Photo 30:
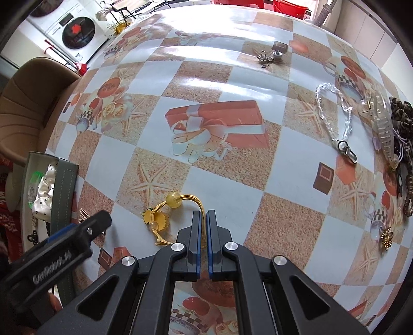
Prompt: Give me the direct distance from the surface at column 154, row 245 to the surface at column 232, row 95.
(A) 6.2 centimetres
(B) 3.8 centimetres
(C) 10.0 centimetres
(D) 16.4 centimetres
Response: D

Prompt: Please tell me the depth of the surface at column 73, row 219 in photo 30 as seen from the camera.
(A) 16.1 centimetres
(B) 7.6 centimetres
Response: A

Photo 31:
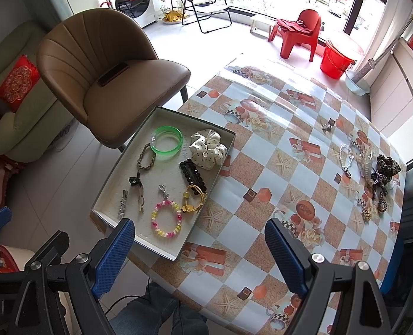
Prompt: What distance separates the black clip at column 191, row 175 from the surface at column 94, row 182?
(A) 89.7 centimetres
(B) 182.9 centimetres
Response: A

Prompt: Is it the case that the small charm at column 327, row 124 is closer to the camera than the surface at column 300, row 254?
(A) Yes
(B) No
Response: B

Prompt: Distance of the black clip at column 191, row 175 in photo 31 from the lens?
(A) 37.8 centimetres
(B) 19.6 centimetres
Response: A

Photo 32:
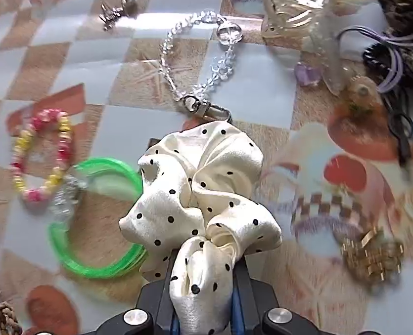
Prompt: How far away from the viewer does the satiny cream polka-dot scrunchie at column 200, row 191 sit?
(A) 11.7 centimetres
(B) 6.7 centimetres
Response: A

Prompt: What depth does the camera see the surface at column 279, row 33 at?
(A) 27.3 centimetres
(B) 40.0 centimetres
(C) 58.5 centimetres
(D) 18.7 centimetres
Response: D

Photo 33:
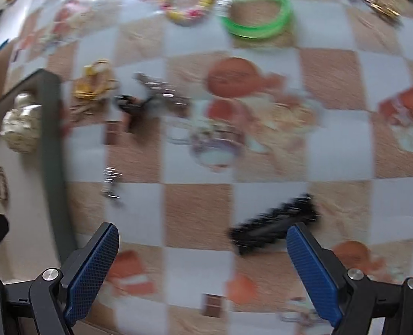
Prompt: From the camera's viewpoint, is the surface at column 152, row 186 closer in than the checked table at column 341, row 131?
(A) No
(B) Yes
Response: A

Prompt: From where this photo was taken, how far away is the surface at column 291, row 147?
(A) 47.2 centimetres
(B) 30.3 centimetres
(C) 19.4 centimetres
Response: C

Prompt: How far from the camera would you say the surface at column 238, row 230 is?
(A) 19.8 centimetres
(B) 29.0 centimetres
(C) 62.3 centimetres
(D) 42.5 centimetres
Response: A

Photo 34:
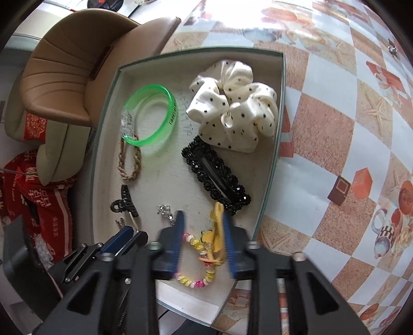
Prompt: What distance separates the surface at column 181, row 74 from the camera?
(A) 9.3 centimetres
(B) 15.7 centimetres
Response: B

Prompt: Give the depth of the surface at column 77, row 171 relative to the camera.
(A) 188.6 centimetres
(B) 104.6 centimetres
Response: B

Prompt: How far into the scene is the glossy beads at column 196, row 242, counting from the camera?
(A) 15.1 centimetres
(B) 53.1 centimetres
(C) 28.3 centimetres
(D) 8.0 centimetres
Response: A

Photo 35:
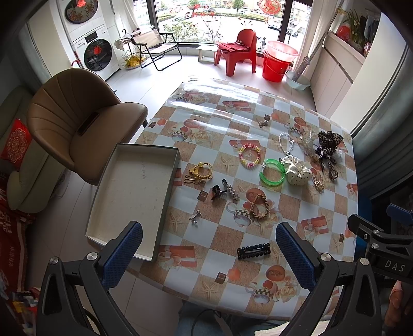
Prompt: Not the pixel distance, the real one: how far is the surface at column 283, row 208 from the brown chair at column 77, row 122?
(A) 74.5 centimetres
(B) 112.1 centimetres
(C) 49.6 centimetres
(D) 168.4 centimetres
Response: B

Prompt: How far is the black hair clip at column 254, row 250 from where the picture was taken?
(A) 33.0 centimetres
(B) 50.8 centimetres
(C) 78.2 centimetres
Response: A

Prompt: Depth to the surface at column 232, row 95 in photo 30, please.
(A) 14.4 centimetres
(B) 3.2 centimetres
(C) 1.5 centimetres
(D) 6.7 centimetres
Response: A

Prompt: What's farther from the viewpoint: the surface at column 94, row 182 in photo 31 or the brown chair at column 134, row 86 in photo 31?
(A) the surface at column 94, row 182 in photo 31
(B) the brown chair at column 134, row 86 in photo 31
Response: A

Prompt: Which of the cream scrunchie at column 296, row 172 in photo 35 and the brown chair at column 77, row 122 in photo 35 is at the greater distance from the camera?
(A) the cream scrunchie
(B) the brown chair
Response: B

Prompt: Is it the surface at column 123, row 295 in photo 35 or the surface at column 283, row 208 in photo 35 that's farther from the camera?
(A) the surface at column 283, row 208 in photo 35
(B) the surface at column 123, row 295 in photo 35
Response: B

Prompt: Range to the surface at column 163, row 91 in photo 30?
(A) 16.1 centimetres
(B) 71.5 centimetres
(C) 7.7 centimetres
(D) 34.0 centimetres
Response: A

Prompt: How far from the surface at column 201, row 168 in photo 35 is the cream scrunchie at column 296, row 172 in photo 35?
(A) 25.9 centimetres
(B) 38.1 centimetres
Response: A

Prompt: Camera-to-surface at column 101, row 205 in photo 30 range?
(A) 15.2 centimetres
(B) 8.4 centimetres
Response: A

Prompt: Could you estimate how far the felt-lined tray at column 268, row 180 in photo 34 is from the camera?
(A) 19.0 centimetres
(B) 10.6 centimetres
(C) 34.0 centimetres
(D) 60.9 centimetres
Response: B

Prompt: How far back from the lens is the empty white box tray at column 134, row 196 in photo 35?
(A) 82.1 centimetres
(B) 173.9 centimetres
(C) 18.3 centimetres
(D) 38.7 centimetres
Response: D

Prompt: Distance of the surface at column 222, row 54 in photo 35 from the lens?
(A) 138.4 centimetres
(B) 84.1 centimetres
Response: A

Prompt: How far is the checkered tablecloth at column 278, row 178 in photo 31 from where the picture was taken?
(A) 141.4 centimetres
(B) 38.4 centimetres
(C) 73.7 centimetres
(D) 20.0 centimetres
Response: B

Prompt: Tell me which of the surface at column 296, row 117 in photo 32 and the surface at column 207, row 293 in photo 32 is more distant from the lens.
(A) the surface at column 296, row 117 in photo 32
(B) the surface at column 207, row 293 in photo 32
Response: A

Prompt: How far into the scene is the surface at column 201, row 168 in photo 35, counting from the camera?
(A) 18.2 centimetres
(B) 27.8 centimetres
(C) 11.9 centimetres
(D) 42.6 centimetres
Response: D

